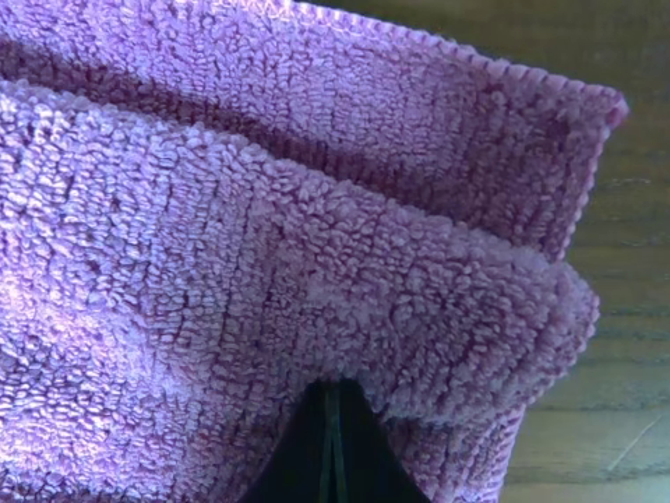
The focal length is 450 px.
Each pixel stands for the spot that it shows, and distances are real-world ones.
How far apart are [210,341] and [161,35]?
0.060 m

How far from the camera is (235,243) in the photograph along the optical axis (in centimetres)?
8.3

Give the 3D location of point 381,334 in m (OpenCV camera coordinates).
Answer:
(0.009, 0.015, 0.085)

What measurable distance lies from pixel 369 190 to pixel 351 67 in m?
0.024

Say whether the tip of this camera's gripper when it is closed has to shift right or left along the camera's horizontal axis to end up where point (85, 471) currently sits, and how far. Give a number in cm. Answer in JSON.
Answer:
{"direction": "left", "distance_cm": 5.0}

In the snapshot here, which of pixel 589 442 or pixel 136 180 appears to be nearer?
pixel 136 180

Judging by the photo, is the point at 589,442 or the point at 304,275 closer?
the point at 304,275

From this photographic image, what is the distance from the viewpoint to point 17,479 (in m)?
0.092

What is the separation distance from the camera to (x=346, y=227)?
0.082 metres

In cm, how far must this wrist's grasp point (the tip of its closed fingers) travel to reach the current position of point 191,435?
2.7

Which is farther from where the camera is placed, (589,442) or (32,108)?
(589,442)

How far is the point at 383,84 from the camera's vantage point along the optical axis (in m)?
0.089

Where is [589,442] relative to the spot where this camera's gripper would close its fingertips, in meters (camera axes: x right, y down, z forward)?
(0.061, 0.009, 0.010)

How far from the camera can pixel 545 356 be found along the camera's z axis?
0.082m

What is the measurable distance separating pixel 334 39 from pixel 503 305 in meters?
0.059

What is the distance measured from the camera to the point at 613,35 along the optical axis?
0.307 ft

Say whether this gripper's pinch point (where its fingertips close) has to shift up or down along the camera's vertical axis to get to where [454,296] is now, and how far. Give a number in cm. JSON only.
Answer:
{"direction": "up", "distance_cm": 2.6}

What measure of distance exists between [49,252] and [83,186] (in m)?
0.014

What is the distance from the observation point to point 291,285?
84mm

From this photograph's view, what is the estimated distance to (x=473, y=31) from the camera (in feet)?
0.299

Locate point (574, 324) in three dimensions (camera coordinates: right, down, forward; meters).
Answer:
(0.043, 0.013, 0.081)

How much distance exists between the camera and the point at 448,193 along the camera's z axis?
0.305 ft

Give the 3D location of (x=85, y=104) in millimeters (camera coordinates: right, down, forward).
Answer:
(-45, -27, 81)

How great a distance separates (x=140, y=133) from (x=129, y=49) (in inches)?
0.79

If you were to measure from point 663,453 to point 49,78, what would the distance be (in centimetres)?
15.8
